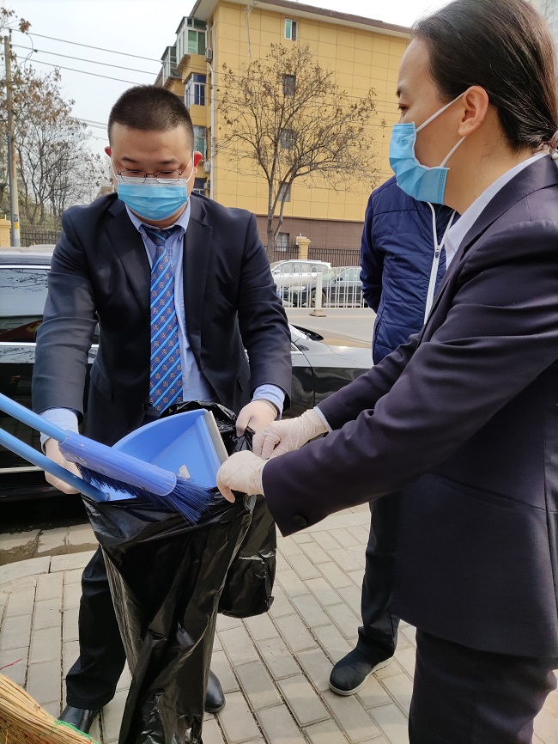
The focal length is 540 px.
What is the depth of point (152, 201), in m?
1.057
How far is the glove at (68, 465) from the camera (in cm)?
117.0
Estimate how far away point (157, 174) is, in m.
1.117
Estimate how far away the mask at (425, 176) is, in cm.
77.2
